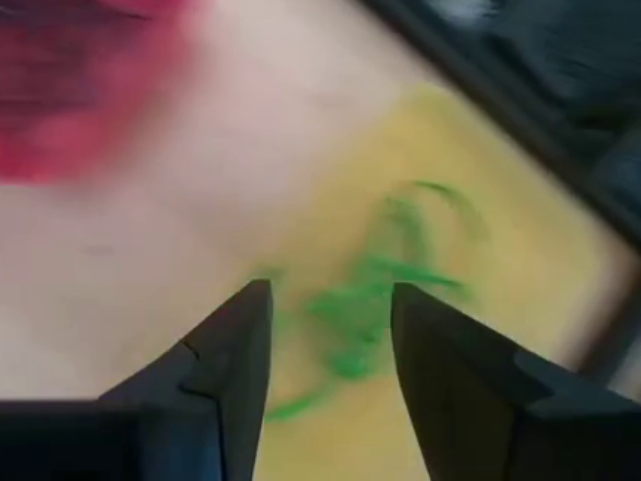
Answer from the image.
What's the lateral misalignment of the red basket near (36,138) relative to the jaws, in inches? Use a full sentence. In the left-right direction, the red basket near (36,138) is displaced from the claw by 5.6 inches left.
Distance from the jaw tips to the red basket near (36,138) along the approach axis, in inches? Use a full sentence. Projected onto the approach axis, the distance from the fingertips to the red basket near (36,138) comes to 5.8 inches.
